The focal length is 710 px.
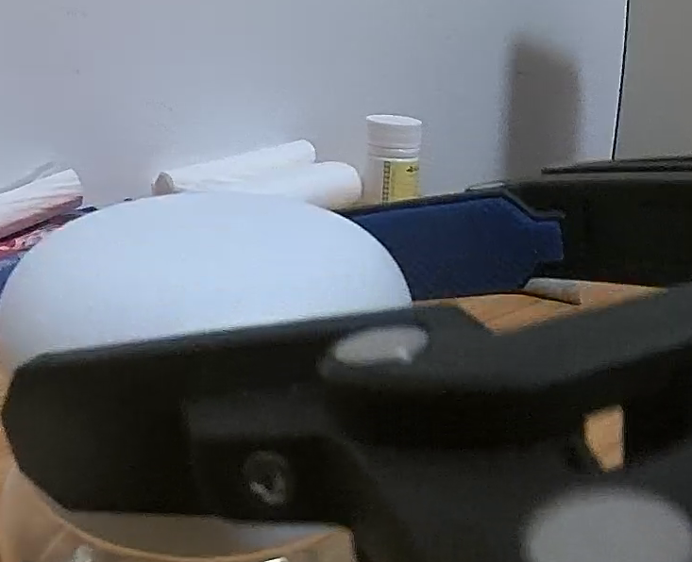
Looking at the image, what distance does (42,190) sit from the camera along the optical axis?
46.4 cm

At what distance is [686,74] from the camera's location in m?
0.457

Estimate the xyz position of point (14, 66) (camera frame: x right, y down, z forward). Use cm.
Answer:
(-22.0, -15.7, 45.1)

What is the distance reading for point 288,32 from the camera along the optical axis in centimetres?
54.3

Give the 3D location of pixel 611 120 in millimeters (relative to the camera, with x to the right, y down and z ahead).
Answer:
(294, -183, 748)

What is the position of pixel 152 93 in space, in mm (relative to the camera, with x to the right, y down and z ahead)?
(-136, -141, 508)

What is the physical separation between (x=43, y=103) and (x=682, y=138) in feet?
1.464

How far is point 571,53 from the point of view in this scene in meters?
0.688

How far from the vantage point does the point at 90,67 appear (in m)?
0.479

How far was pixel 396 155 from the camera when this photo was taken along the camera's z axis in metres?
0.521

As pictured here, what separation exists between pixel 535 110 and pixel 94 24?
16.61 inches

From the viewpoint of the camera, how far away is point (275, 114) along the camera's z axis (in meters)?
0.562

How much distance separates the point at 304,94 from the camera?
0.569 metres

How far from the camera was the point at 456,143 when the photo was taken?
0.659 m
